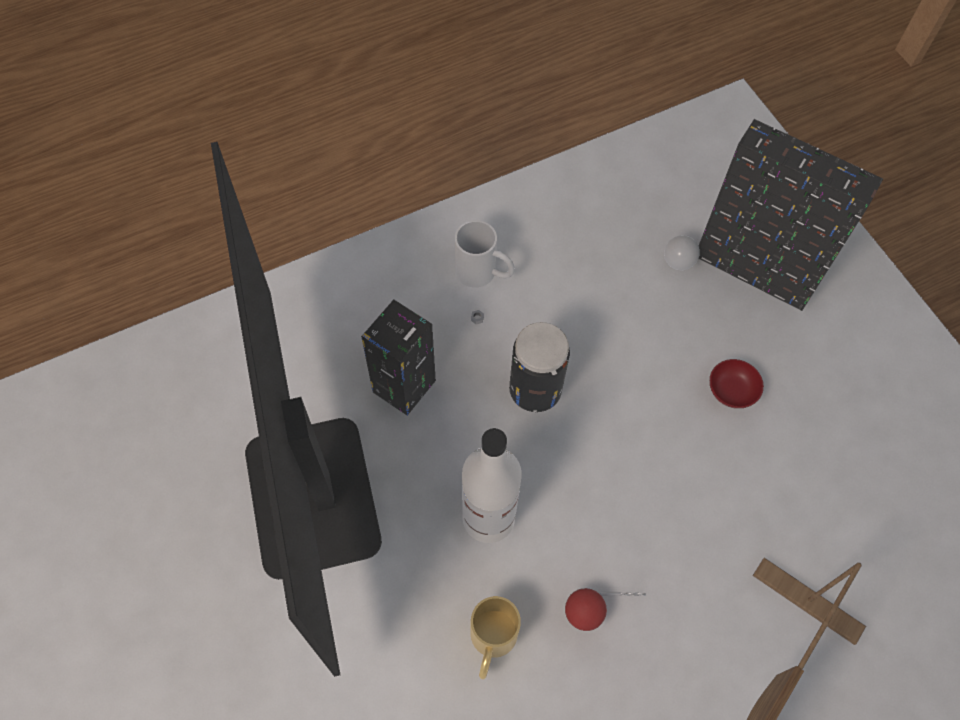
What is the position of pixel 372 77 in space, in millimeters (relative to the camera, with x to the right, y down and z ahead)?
(-282, -742, 2555)

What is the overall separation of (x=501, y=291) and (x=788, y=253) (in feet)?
1.47

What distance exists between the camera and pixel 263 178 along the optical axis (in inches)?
94.69

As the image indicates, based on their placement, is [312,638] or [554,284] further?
[554,284]

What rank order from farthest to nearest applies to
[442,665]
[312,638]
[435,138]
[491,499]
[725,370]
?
[435,138], [725,370], [442,665], [491,499], [312,638]

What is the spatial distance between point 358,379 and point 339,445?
0.379 ft

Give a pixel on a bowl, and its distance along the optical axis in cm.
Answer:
(736, 383), 150.3 cm

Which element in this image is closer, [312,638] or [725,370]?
[312,638]

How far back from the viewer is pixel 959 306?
2269 mm

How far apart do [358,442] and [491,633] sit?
1.113ft

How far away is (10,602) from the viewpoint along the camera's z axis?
1.34 metres

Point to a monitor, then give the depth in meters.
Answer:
[295,456], 1.199 meters

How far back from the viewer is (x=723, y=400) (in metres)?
1.49

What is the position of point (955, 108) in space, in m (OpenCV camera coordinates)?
(1.240, -0.656, 2.535)

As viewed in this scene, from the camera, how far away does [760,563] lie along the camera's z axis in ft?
4.50

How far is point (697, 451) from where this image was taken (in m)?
1.46

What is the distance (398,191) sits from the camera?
2.39m

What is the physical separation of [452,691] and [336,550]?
0.824 feet

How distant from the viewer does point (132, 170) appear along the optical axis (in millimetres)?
2411
